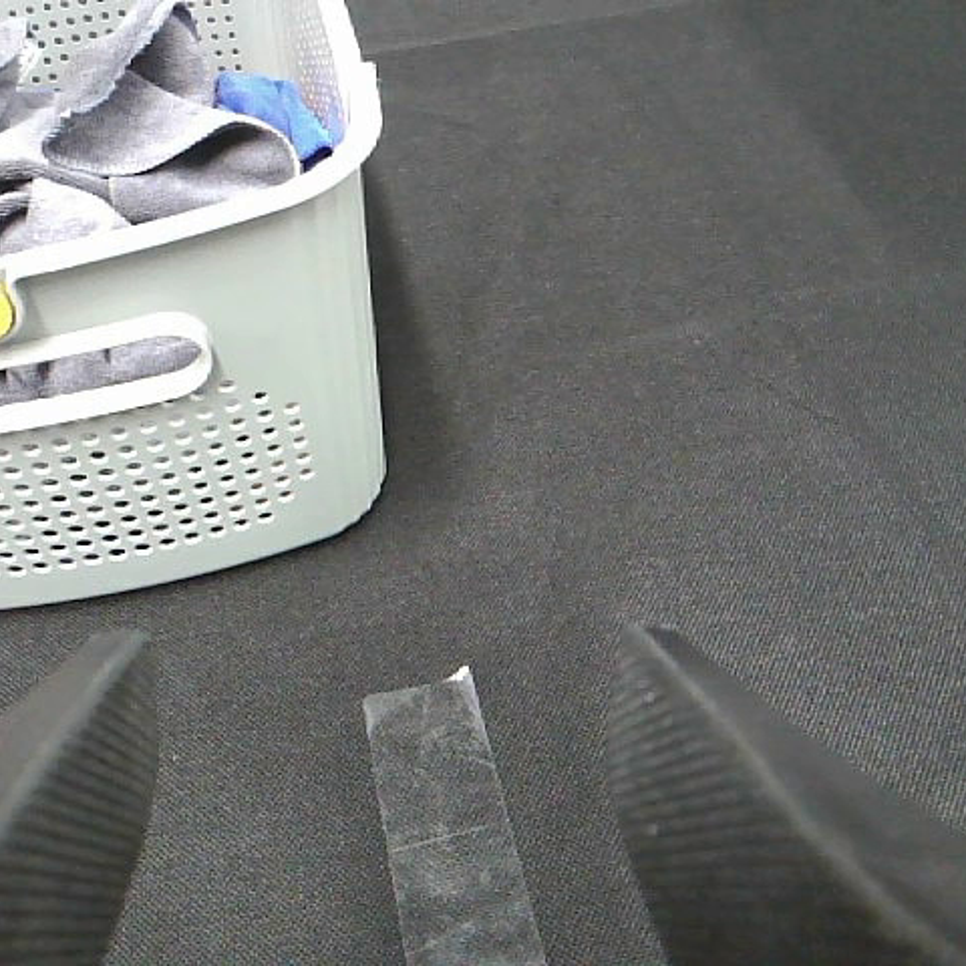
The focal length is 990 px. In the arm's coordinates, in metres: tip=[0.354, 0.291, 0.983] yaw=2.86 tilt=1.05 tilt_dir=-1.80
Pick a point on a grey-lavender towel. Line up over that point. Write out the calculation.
Grey-lavender towel: pixel (69, 151)
Spot straight below the gripper: below the picture
Gap right in the picture ≈ -0.151 m
Gap up in the picture ≈ 0.342 m
Picture right, in the arm's axes = (cos(yaw), sin(yaw)) = (cos(2.86), sin(2.86)) = (-0.961, 0.278)
Picture up, in the arm's axes = (-sin(yaw), cos(yaw)) = (-0.278, -0.961)
Move = gap right × picture right + gap up × picture up = -0.151 × (-0.961, 0.278) + 0.342 × (-0.278, -0.961) = (0.050, -0.371) m
Goal = tip + move = (0.354, 0.291) + (0.050, -0.371) = (0.404, -0.080) m
Length of the move = √(0.050² + (-0.371)²) = 0.374 m
Already lined up (within 0.02 m)? 0.374 ≥ 0.02, so no
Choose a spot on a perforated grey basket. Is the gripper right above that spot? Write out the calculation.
Perforated grey basket: pixel (244, 383)
Spot straight below the gripper: below the picture
Gap right in the picture ≈ -0.057 m
Gap up in the picture ≈ 0.185 m
Picture right, in the arm's axes = (cos(yaw), sin(yaw)) = (cos(2.86), sin(2.86)) = (-0.961, 0.278)
Picture up, in the arm's axes = (-sin(yaw), cos(yaw)) = (-0.278, -0.961)
Move = gap right × picture right + gap up × picture up = -0.057 × (-0.961, 0.278) + 0.185 × (-0.278, -0.961) = (0.003, -0.194) m
Goal = tip + move = (0.354, 0.291) + (0.003, -0.194) = (0.357, 0.097) m
Length of the move = √(0.003² + (-0.194)²) = 0.194 m
Lined up (within 0.02 m)? 0.194 ≥ 0.02, so no
